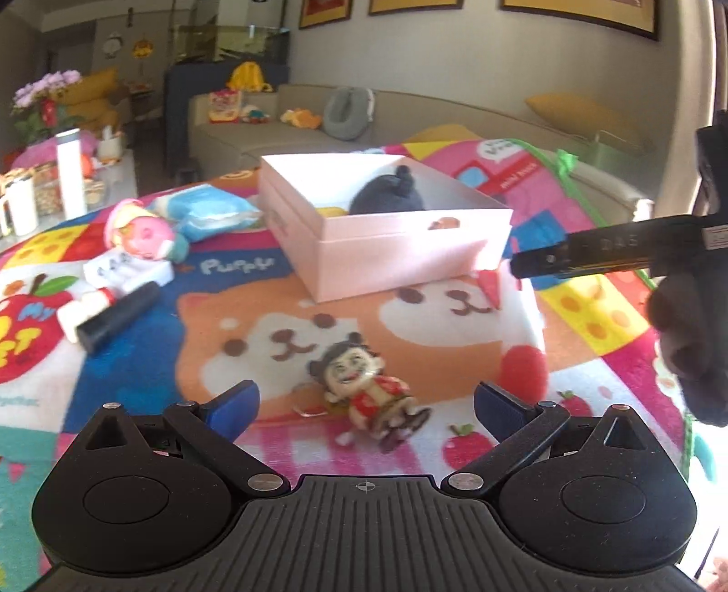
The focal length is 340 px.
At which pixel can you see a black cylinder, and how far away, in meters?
(118, 314), 0.181 meters

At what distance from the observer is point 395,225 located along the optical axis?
24.1 centimetres

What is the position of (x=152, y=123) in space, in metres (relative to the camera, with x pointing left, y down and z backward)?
(2.407, -2.009, -2.920)

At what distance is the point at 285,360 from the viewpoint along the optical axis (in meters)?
0.20

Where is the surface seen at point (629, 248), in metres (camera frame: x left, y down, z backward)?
(-0.127, -0.025, -0.125)

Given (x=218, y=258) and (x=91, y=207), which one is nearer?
(x=218, y=258)

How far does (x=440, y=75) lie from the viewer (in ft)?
4.29

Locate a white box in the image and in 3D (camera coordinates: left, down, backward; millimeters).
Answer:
(127, 270), at (189, -24, -224)

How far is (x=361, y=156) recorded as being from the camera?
0.40 meters

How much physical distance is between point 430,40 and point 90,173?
1.55 metres

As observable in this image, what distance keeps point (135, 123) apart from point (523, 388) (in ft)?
14.24

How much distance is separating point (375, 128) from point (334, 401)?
4.989 feet

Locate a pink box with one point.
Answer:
(391,255)

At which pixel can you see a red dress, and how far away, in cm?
(368, 391), 15.3 cm

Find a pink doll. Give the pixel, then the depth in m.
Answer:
(140, 232), 0.210 m

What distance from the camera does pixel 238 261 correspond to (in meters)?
0.28

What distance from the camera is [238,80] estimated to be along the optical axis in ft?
6.38

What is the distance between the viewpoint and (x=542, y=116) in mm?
856

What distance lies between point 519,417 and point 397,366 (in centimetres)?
11.1

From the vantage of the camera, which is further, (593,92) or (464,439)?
(593,92)

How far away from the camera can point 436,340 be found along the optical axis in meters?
0.23

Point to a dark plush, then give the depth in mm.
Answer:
(386, 196), 291 mm

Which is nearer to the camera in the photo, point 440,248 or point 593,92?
point 440,248
